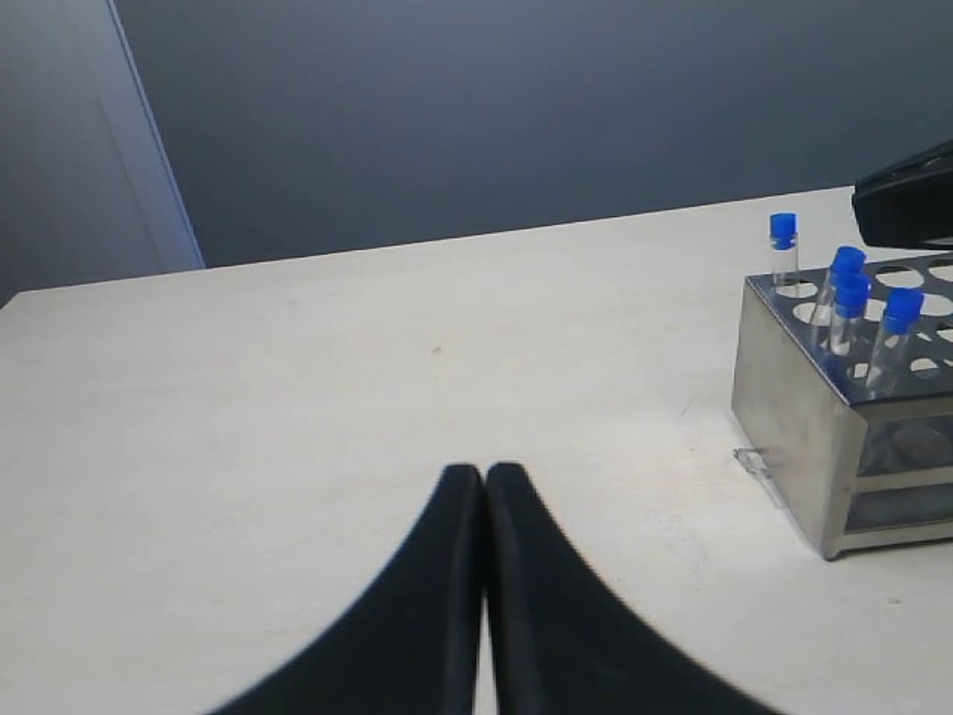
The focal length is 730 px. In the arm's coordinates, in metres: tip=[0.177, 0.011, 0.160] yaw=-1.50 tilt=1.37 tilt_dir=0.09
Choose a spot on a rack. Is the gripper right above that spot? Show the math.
Rack: pixel (789, 404)
Spot straight below the gripper: below the image
Offset right in the image ≈ 0.140 m
Offset up in the image ≈ 0.198 m
Image right, in the arm's axes = (cos(yaw), sin(yaw)) = (cos(-1.50), sin(-1.50)) = (0.071, -0.997)
Image up, in the arm's axes = (-sin(yaw), cos(yaw)) = (0.997, 0.071)
Move = offset right · image right + offset up · image up = 0.140 · (0.071, -0.997) + 0.198 · (0.997, 0.071) = (0.207, -0.126) m
New position = tip + move = (0.177, 0.011) + (0.207, -0.126) = (0.384, -0.115) m
Distance to move = √(0.207² + (-0.126)²) = 0.242 m
Lined up (within 0.02 m)? 0.242 ≥ 0.02, so no
